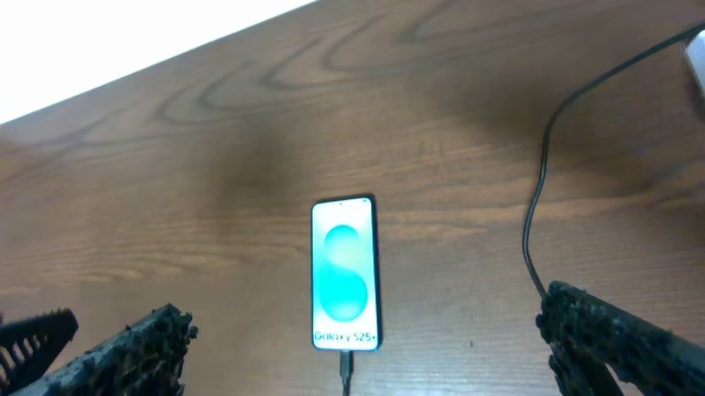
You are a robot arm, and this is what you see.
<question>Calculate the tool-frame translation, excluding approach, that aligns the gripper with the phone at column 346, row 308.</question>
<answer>0.4 cm left, 18.9 cm down.</answer>
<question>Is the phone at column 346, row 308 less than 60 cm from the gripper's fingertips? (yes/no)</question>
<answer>Yes.</answer>
